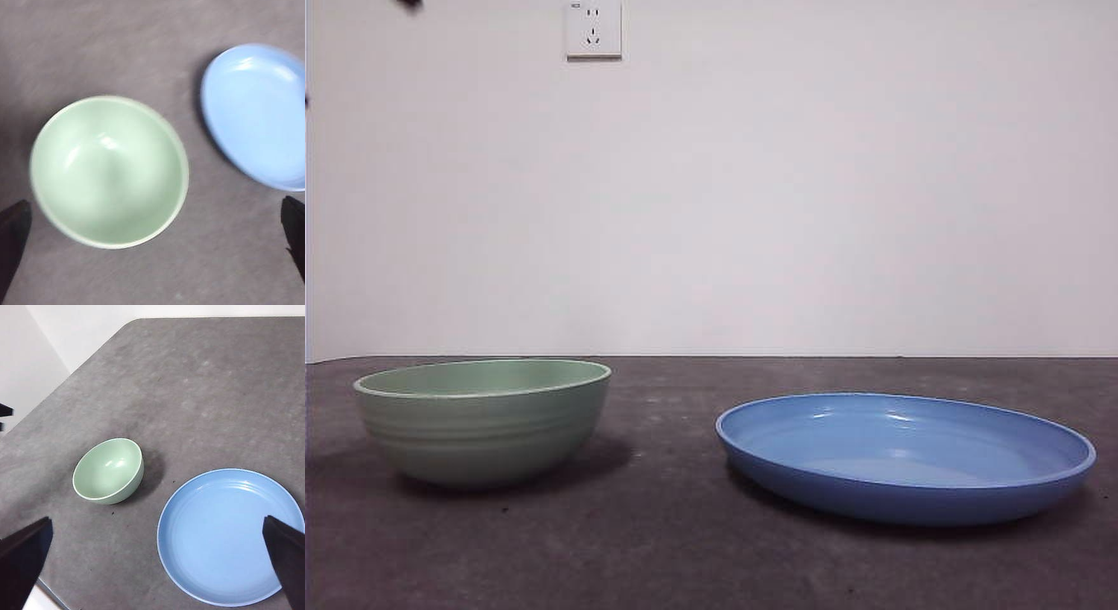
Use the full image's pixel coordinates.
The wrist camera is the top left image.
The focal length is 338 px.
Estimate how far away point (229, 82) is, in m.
0.442
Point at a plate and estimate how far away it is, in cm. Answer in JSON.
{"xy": [273, 118], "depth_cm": 44.2}
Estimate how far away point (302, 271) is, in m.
0.107
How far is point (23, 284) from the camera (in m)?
0.286
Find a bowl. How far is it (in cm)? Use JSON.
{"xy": [109, 171], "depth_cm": 34.3}
